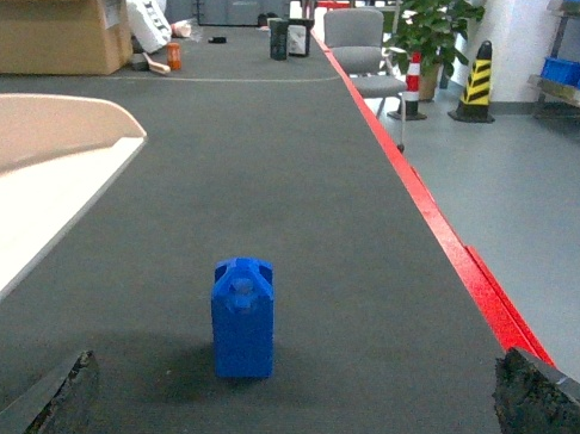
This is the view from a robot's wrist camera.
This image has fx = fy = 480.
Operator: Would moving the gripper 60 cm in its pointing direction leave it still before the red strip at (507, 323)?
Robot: No
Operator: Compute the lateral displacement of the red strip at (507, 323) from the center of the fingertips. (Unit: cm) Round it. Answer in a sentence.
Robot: That's 23 cm to the right.
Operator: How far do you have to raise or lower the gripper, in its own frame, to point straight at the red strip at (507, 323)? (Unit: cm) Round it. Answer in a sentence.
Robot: Shift 21 cm down.
